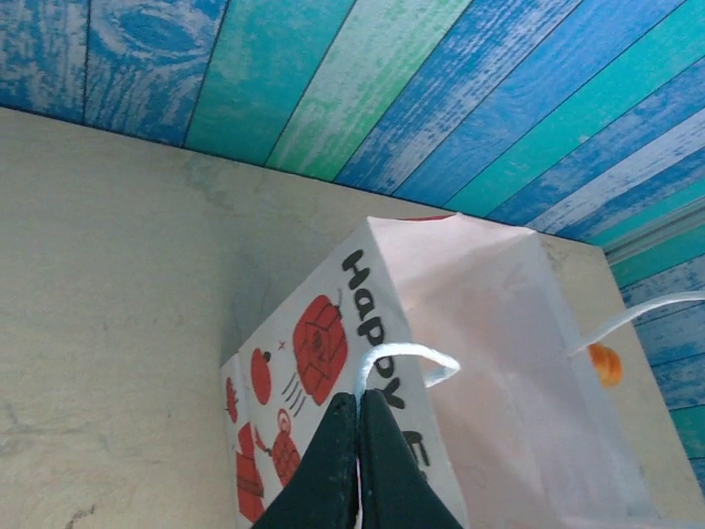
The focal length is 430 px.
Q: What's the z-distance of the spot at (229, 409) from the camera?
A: 0.348 meters
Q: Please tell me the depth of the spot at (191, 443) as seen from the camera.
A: 0.342 meters
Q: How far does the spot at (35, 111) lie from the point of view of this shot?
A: 0.407 meters
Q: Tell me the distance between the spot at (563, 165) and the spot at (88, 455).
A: 0.648 meters
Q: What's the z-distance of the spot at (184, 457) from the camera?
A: 0.335 meters
